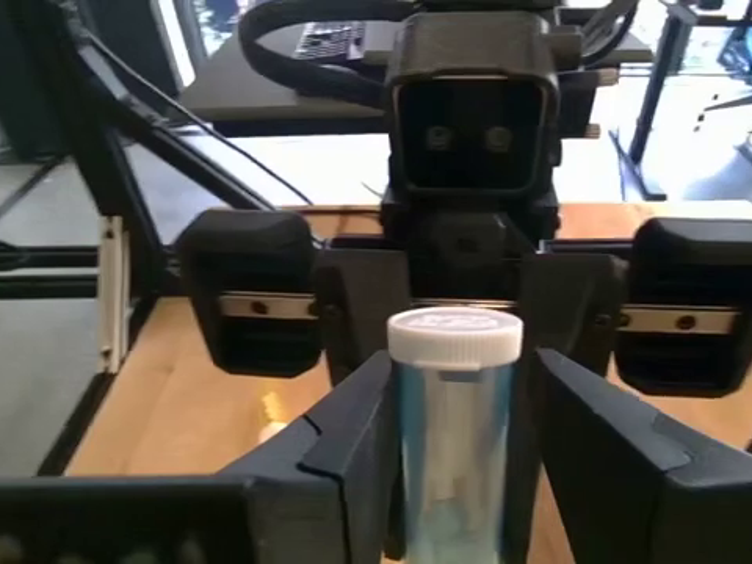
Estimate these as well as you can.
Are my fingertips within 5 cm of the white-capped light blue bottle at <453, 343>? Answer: Yep
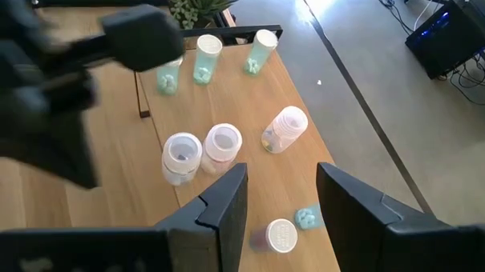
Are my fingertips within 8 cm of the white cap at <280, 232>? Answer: Nope
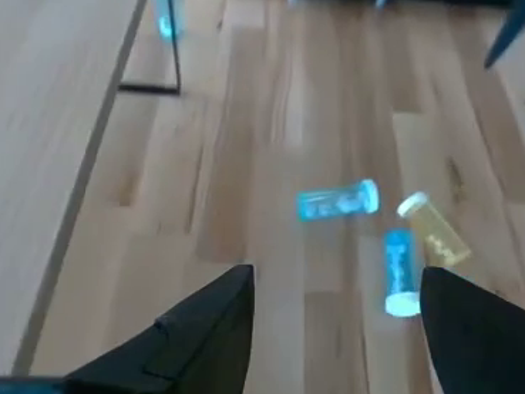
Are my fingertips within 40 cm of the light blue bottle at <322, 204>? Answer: Yep
